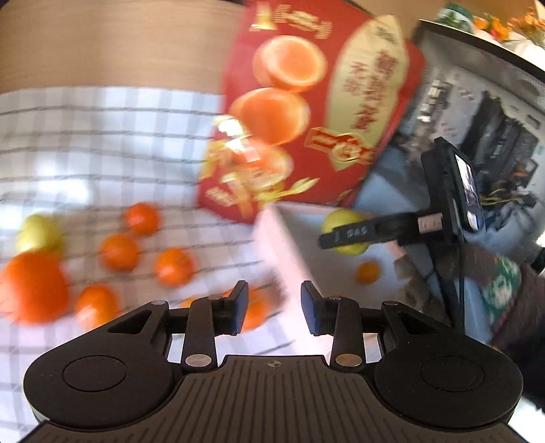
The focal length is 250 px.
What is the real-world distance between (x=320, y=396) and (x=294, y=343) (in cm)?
21.8

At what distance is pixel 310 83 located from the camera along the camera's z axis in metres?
0.265

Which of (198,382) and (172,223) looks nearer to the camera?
(198,382)

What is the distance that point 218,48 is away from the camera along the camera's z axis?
0.914ft

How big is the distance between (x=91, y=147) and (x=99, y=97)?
66 millimetres

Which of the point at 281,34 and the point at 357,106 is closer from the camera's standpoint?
the point at 281,34

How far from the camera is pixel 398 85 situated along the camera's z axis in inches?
11.65

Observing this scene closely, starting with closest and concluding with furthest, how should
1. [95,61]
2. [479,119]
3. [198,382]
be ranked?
[198,382], [95,61], [479,119]

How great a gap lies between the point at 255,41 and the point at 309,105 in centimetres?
10.2

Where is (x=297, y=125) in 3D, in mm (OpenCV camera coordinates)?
(31, -121, 294)

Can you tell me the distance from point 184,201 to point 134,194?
3.13 inches

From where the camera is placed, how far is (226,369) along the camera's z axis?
5.6 cm

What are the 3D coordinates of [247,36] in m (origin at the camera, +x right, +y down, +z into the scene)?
(-0.028, -0.214, 0.232)

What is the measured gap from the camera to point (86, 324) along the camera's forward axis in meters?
0.171

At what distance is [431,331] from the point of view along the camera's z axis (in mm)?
69

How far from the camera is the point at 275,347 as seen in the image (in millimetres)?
243

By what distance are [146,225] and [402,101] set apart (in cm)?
39.9

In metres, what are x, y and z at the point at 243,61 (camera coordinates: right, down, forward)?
(-0.034, -0.188, 0.248)

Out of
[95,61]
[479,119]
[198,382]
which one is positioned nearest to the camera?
[198,382]

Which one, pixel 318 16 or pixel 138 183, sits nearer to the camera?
pixel 318 16

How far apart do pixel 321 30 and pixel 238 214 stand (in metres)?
0.273

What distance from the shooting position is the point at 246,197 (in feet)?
1.138

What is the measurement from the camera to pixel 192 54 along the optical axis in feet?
0.885
